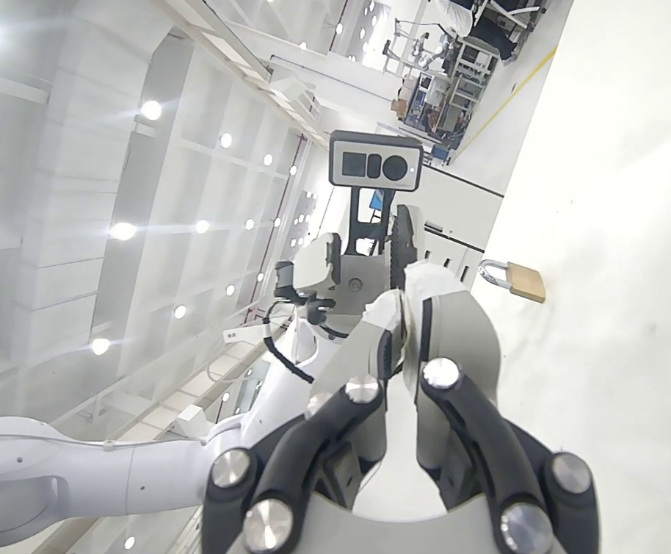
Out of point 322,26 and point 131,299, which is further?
point 322,26

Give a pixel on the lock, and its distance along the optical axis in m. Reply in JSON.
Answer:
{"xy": [522, 279], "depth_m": 0.309}

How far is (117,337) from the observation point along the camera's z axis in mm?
4407

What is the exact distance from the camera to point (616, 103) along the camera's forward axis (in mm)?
277

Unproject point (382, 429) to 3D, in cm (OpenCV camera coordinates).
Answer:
(1.2, 3.8, 8.5)

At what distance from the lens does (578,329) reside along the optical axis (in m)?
0.231

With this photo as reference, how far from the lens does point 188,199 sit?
4714mm

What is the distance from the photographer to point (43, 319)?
3.465 meters

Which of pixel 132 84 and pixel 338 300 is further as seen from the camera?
pixel 132 84

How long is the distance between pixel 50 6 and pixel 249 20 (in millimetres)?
2424

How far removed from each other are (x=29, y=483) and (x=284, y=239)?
6485 millimetres

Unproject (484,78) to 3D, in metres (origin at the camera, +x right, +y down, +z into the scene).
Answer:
(2.205, -2.947, 5.001)

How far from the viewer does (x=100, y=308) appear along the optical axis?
4111 mm

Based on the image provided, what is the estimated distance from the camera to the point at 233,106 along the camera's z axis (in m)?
4.872

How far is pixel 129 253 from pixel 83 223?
70.5 cm

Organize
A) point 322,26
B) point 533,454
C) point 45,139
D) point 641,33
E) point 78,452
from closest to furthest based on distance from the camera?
point 533,454, point 641,33, point 78,452, point 45,139, point 322,26

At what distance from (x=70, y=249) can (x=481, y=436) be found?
13.881 feet

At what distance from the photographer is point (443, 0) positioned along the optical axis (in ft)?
13.252
